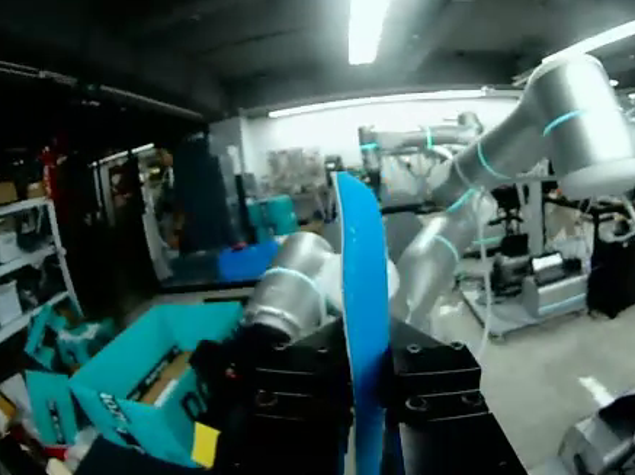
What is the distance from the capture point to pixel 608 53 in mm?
2567

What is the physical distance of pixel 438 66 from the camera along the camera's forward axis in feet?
13.78

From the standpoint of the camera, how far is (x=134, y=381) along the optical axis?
0.62 metres

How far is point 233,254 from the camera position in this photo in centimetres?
157.3

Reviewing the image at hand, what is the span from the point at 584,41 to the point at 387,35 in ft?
8.74

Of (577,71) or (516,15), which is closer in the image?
(577,71)

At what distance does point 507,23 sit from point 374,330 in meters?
4.52

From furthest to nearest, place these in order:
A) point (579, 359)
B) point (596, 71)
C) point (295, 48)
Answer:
point (295, 48), point (579, 359), point (596, 71)

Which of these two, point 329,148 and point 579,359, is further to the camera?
point 329,148

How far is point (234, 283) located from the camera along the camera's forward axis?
1485 mm

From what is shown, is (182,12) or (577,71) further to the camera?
(182,12)

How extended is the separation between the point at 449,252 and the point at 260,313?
31.5 centimetres

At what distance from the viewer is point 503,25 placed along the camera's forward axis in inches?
109.21

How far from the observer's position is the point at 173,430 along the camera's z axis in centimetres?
39.9

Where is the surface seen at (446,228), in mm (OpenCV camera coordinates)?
(220, -13, 493)

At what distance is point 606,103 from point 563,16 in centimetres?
414.7

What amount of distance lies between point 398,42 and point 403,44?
0.295 ft

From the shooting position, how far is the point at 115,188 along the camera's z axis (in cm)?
353.8

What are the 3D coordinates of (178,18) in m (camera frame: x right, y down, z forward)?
(-1.635, -2.263, 2.444)

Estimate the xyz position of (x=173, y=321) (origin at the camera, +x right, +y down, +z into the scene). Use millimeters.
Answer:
(-402, 235, 763)

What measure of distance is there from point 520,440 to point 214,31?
4129mm

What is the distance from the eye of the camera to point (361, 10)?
1873 mm

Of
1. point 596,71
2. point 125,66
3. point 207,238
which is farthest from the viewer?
point 125,66
